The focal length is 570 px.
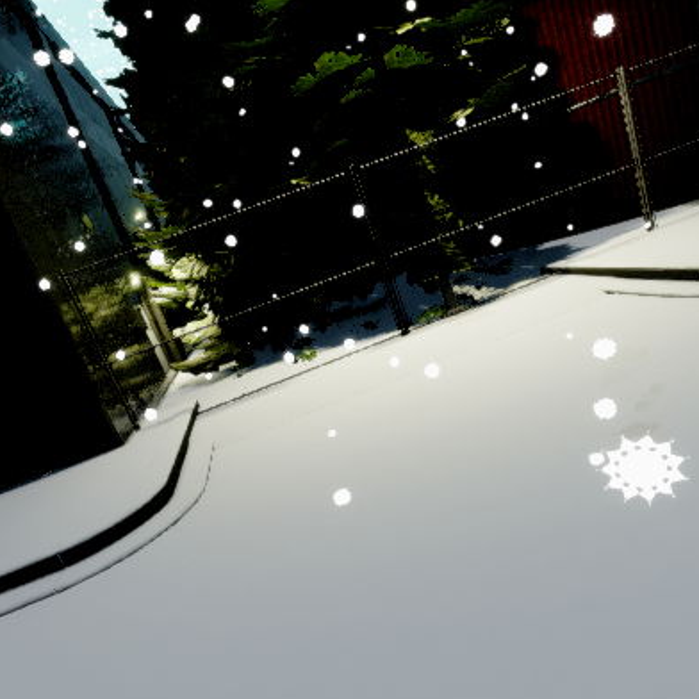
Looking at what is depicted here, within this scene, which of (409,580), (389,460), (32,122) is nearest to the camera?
(409,580)

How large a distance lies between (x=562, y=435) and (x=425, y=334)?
5335mm

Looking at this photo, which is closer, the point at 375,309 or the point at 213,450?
the point at 213,450

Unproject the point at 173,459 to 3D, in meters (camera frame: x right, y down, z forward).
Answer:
(-2.35, 1.48, 7.46)

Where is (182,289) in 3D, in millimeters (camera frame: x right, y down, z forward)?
(-4455, -1529, 15304)

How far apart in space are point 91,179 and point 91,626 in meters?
15.0

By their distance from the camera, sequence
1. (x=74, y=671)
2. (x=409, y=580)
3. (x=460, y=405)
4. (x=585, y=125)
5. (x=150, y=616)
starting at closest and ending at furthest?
(x=409, y=580) < (x=74, y=671) < (x=150, y=616) < (x=460, y=405) < (x=585, y=125)

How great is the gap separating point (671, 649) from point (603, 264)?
26.8 ft

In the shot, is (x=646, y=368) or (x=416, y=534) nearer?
(x=416, y=534)

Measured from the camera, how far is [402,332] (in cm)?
1066

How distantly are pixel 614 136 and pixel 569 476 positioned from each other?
12.5m

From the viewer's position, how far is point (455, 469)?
198 inches

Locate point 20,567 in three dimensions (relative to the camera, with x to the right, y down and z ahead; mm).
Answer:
(-3388, 2259, 5629)

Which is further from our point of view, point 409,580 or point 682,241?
point 682,241

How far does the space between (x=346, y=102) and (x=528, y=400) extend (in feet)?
23.2

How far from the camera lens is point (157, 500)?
6.41 metres

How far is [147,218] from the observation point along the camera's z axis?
81.0 ft

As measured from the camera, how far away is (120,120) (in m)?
26.9

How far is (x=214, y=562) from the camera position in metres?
4.87

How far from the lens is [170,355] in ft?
57.5

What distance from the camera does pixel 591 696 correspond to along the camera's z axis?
8.09 ft

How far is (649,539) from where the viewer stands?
3354mm

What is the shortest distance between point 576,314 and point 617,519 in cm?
539
